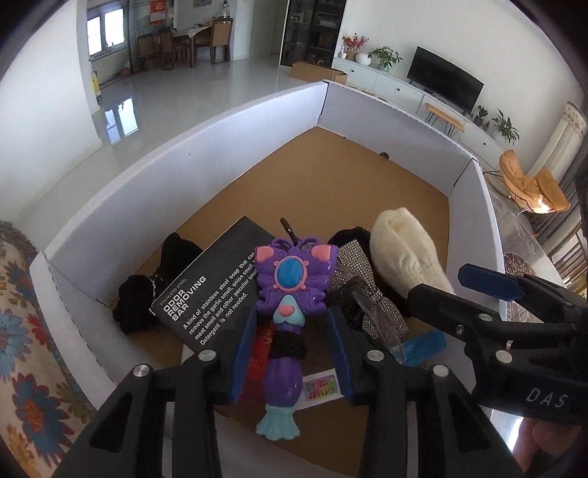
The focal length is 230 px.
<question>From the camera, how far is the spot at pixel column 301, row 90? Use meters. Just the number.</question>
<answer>0.257</answer>
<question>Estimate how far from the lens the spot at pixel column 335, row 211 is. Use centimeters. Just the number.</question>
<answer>26.0</answer>
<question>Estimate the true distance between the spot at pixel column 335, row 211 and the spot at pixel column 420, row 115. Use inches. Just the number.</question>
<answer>108.3</answer>
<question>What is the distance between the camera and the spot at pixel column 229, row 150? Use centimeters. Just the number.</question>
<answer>21.9</answer>
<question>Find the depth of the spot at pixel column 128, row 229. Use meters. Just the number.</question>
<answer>0.152</answer>
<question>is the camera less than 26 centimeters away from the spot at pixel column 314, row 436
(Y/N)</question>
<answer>Y</answer>
